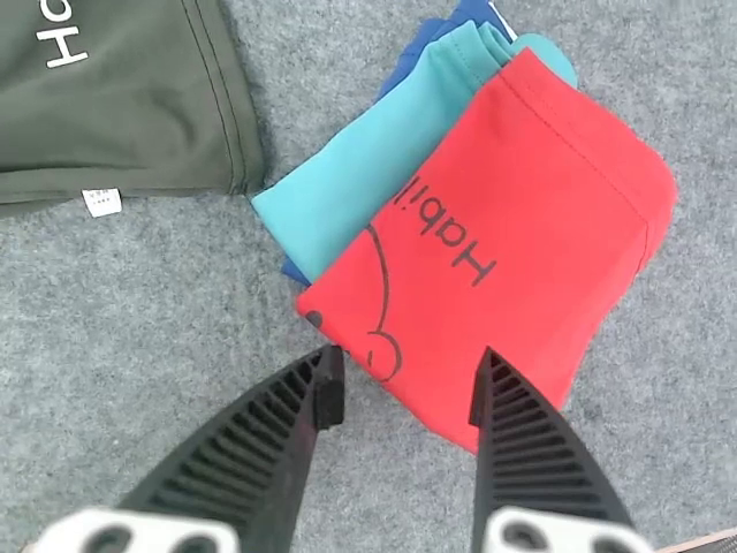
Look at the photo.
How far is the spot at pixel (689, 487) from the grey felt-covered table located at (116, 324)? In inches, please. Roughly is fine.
Looks like 15 inches.
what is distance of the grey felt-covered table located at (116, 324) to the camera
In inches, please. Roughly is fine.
Estimated at 11 inches.
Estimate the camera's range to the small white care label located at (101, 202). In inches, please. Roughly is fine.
10 inches.
